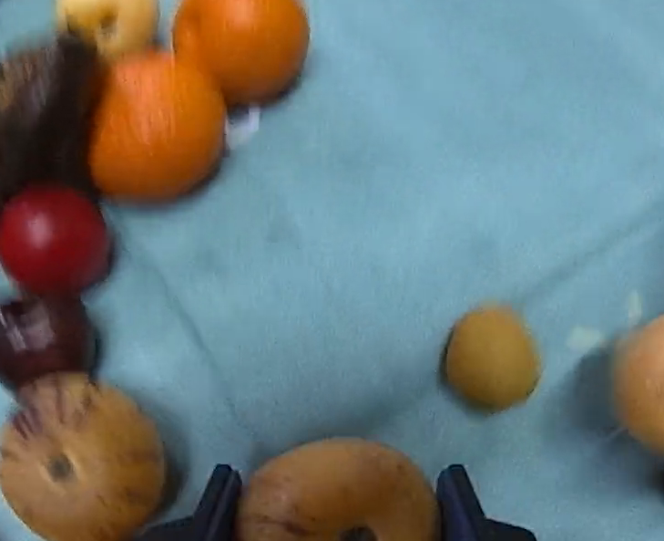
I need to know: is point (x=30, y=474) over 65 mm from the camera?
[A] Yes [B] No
[A]
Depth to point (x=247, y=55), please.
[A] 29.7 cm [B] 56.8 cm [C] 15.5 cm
[C]
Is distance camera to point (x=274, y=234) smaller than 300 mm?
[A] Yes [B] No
[A]
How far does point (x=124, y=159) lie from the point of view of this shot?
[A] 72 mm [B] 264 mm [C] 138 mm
[C]
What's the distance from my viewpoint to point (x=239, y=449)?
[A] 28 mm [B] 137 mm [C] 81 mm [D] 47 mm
[B]
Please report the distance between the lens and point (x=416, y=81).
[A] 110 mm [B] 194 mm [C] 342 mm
[B]
